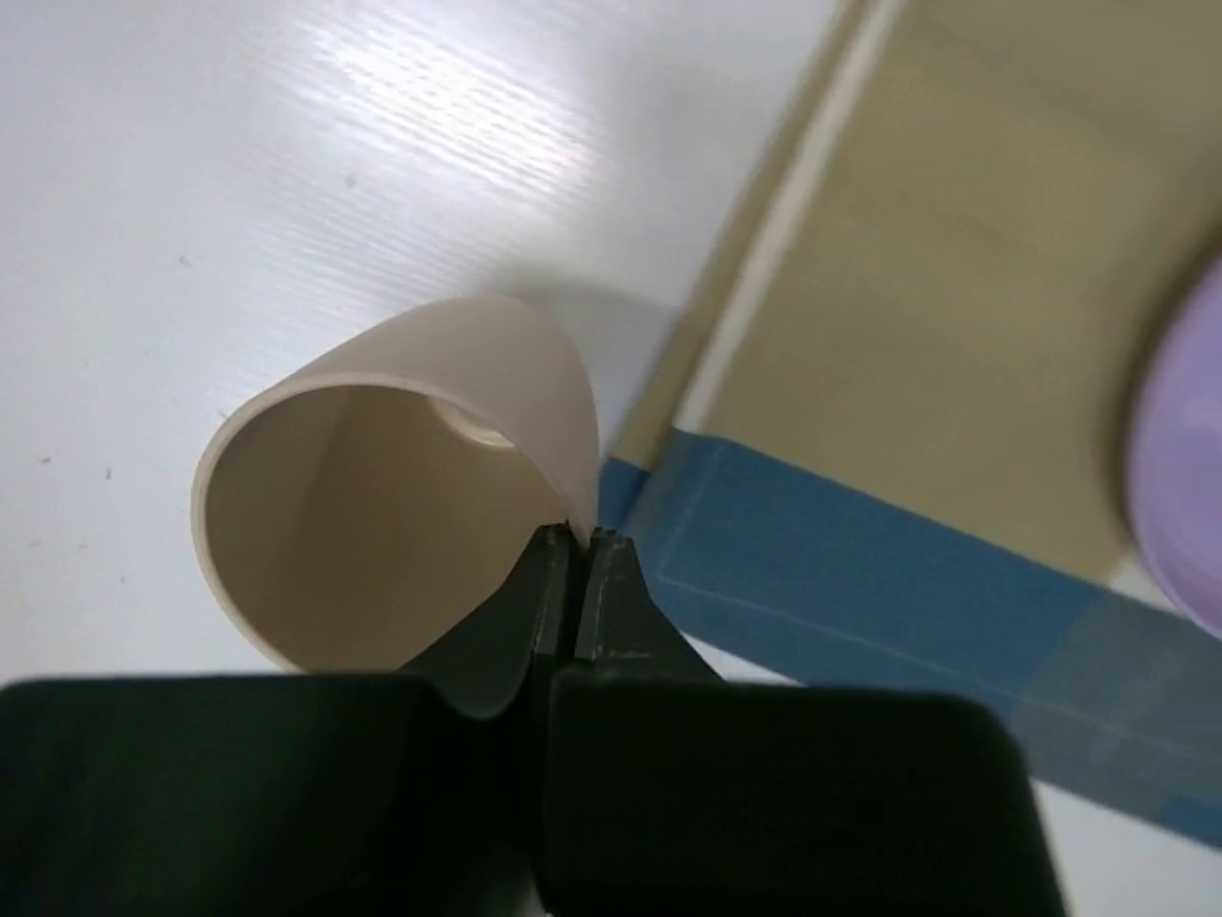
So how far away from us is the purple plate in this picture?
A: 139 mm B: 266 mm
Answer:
B: 266 mm
